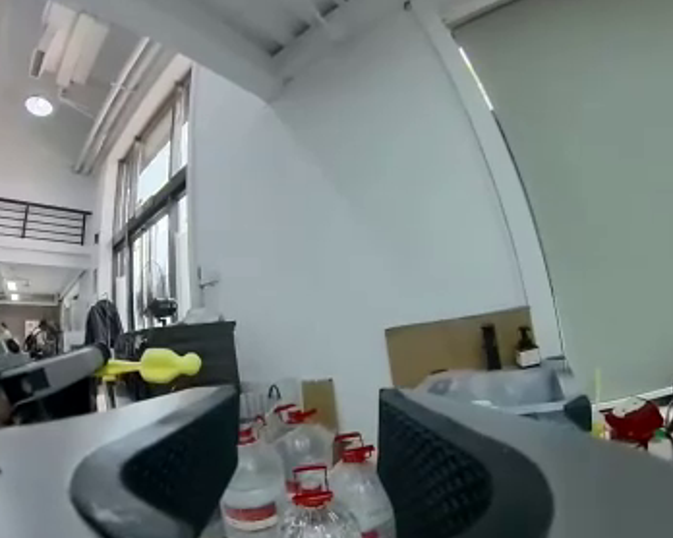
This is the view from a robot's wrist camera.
* **front-most of the brush seen at x=157, y=366, pixel x=323, y=192:** the brush seen at x=157, y=366
* **lens-to-pixel x=354, y=4 distance:** 1.37 m
* **camera-to-pixel x=244, y=99 distance:** 2.05 m
* **measured depth of pixel x=310, y=382:** 1.53 m
* **pixel x=480, y=242 distance from lens:** 1.14 m
* **lens-to-pixel x=298, y=519 distance:** 0.69 m
